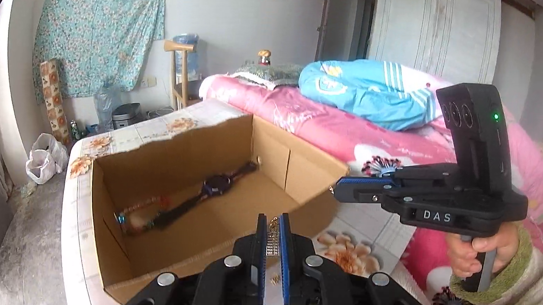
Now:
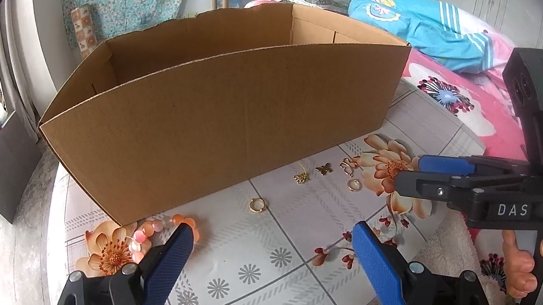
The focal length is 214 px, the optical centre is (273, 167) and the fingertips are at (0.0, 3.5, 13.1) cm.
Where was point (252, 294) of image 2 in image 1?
out of view
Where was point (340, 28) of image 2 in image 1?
[294, 148]
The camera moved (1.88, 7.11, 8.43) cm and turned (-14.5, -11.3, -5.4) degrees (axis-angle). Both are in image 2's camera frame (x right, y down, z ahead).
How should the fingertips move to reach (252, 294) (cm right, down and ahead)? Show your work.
Same point in image 1: out of view, so can't triangulate
Estimated depth: about 12.5 cm
Right of the camera: about -1.4 cm
Down from the camera: about 8.5 cm
Offset = (right, down, depth) - fingertips = (-1.4, 8.5, 12.5) - (0.0, 3.5, 13.1) = (-1.4, 5.0, -0.6) cm
Between the fingers? no
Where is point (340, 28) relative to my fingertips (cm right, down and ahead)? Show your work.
Same point in image 1: (294, 148)
Lens distortion: too large to triangulate
Estimated depth: about 22.3 cm
Right of the camera: about 8.5 cm
Down from the camera: about -17.8 cm
Offset = (right, down, depth) - fingertips = (8.5, -17.8, 22.3) - (0.0, 3.5, 13.1) = (8.5, -21.3, 9.2) cm
Between the fingers? no
